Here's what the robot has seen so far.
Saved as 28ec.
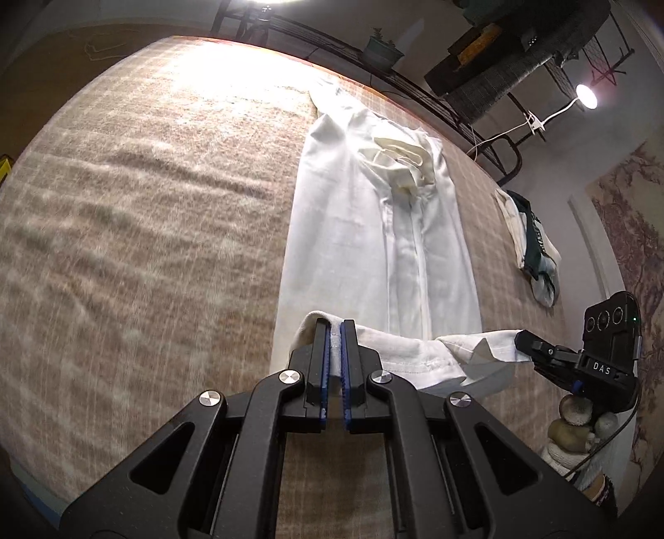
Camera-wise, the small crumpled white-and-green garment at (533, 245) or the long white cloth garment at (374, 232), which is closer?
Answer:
Going with the long white cloth garment.
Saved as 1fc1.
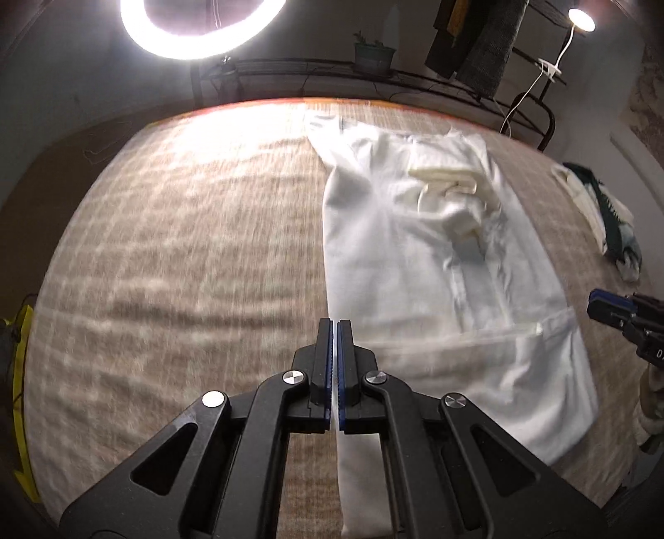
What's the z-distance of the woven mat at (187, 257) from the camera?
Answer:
It's 177 mm away.
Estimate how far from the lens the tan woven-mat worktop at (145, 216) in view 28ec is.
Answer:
Somewhere near 150 mm.
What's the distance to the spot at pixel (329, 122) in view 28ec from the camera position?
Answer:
It's about 258 mm away.
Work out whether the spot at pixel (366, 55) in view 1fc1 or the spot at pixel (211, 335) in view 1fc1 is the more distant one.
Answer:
Probably the spot at pixel (366, 55) in view 1fc1.
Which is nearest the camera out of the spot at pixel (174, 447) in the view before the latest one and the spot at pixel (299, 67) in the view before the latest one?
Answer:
That would be the spot at pixel (174, 447) in the view before the latest one.
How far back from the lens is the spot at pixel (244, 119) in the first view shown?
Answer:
About 229 mm.
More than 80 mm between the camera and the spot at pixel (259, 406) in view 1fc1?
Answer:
No.
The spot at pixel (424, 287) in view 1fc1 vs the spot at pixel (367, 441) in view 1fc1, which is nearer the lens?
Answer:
Closer: the spot at pixel (367, 441) in view 1fc1
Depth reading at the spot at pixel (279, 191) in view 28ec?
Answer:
It's about 210 mm away.
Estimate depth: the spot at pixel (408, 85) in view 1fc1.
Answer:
Somewhere near 730 mm.
